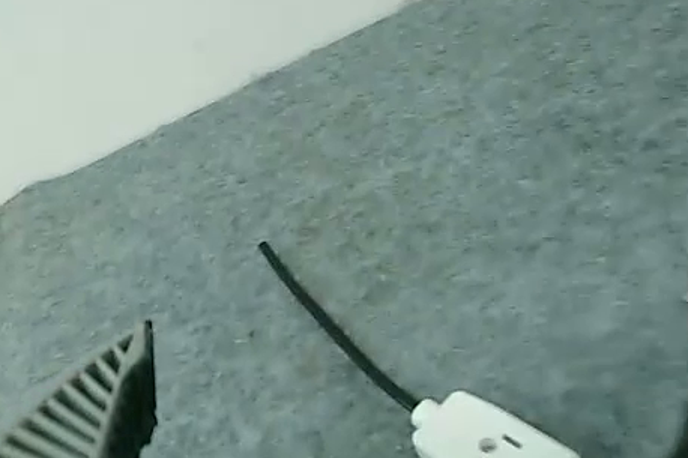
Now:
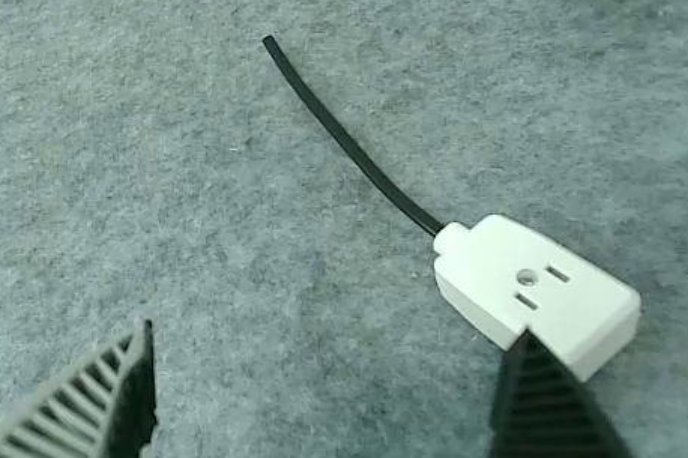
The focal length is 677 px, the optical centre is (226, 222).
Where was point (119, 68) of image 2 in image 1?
[138, 273]
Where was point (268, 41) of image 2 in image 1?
[263, 245]
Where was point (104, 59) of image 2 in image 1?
[125, 265]
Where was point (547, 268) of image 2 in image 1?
[503, 436]
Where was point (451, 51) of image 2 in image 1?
[415, 249]
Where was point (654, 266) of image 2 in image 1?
[597, 429]
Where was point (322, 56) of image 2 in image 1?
[309, 257]
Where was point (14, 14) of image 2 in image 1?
[46, 228]
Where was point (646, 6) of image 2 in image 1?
[566, 206]
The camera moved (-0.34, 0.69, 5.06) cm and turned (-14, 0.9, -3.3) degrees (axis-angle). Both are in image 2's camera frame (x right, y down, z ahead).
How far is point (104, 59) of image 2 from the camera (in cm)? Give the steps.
Match in image 1: (125, 265)
Lens distortion: small
Corrected for the turn = (125, 265) rotated by (14, -0.9, 3.3) degrees = (115, 92)
Disparity in y = 92 - 59 = 33 px
Pixels from centre = 92 - 222 = -130 px
Depth = (focal length * move down - pixels from centre * move ahead) / disparity = (677 * 0.69 - (-130) * 5.06) / 33 = (467.13 - (-657.8)) / 33 = 1124.93 / 33 = 34.1 cm
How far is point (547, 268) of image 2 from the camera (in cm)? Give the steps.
Match in image 1: (503, 436)
Lens distortion: small
Corrected for the turn = (503, 436) rotated by (14, -0.9, 3.3) degrees = (471, 277)
Disparity in x = 471 - 547 = -76 px
Pixels from centre = 471 - 226 = 245 px
Depth = (focal length * move right - pixels from centre * move ahead) / disparity = (677 * (-0.34) - 245 * 5.06) / (-76) = (-230.18 - 1239.7) / (-76) = -1469.88 / (-76) = 19.3 cm
